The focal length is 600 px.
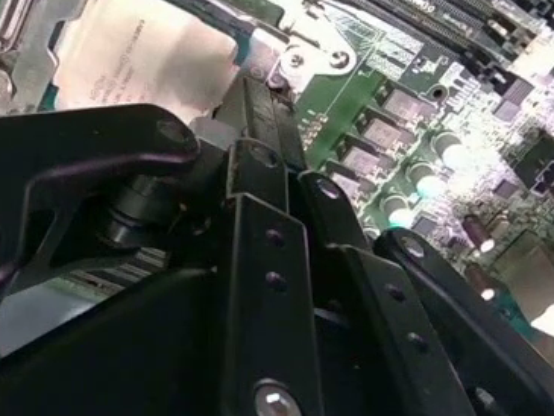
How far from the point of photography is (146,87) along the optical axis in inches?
6.36

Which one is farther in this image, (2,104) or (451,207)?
(451,207)

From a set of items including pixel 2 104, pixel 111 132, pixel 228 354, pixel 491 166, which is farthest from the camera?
pixel 491 166

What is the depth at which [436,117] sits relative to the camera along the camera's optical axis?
0.609 feet

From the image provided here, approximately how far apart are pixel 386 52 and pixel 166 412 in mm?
131

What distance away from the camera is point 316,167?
191 mm

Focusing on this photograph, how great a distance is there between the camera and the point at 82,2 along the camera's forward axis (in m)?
0.14

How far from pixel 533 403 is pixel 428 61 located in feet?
0.34

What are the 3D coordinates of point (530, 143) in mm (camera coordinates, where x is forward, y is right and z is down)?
(194, 78, -20)

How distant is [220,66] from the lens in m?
0.16

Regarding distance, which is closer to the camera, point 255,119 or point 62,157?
point 62,157

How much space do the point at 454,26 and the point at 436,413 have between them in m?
0.12

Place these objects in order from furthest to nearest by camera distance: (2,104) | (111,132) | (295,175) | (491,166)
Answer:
1. (491,166)
2. (2,104)
3. (295,175)
4. (111,132)

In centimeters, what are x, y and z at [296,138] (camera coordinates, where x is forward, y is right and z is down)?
(14.8, 0.5, -1.7)

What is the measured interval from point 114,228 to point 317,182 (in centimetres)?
4.6

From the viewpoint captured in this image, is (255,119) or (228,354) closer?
(228,354)

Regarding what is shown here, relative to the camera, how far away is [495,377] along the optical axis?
10.6 centimetres

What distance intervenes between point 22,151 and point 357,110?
0.12 meters

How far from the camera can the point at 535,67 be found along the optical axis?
158 millimetres

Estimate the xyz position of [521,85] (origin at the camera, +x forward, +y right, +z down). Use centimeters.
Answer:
(16.0, 6.3, -3.2)

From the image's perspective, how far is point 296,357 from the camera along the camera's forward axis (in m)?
0.07

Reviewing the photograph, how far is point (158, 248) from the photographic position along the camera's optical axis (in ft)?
0.37
